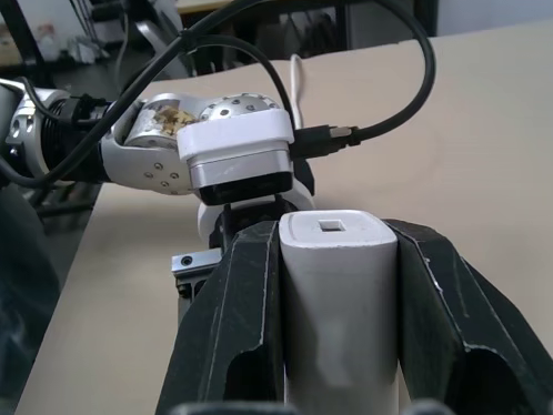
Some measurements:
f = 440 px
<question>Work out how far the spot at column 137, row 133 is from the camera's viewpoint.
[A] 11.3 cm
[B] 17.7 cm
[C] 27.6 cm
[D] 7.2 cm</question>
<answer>[C] 27.6 cm</answer>
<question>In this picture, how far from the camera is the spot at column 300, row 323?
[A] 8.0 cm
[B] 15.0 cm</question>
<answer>[A] 8.0 cm</answer>
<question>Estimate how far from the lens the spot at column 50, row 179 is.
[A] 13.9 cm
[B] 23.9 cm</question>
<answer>[B] 23.9 cm</answer>
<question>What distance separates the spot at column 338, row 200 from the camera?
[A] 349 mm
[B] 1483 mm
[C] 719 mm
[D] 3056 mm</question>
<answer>[A] 349 mm</answer>
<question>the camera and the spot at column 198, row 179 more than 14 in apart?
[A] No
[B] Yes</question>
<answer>[A] No</answer>
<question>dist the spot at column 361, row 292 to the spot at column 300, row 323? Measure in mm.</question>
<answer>12 mm</answer>
